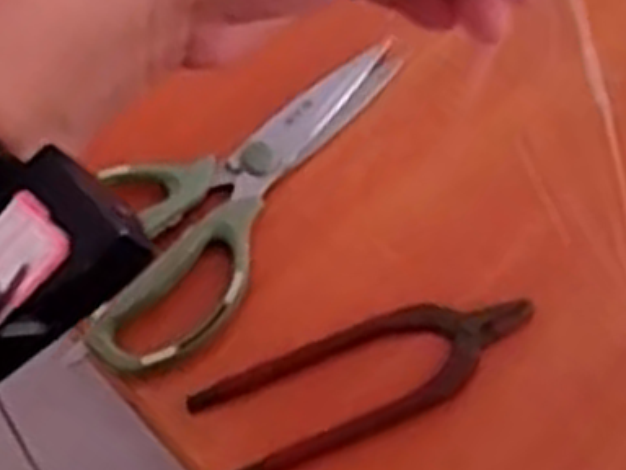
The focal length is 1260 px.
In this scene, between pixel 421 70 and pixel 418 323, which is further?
pixel 421 70

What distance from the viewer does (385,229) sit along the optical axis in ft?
1.944

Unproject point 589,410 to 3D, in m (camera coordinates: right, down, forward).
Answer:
(0.118, 0.075, 0.536)

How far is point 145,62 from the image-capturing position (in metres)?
0.324

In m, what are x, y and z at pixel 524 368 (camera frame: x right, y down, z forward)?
(0.093, 0.058, 0.552)

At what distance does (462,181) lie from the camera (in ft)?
1.972

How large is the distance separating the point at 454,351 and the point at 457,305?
2.9 centimetres

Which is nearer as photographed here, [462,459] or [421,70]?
[462,459]

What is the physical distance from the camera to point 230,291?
0.566 metres

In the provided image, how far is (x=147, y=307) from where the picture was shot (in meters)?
0.574

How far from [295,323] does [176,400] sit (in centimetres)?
6.3

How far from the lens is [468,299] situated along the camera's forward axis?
0.574m

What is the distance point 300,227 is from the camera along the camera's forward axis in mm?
592

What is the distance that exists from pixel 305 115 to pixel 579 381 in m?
0.183

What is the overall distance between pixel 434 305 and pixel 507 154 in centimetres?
8.8

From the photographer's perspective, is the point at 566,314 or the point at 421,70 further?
the point at 421,70

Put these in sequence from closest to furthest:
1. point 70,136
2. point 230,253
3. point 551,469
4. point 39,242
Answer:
1. point 39,242
2. point 70,136
3. point 551,469
4. point 230,253

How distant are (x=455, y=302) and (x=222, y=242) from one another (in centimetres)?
11.1

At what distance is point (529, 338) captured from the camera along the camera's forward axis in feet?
1.830

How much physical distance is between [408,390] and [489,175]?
0.382ft

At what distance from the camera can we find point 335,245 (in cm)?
58.9

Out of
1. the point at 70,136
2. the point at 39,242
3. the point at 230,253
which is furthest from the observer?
the point at 230,253

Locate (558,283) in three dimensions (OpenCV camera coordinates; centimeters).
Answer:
(11.1, 2.2, 57.1)
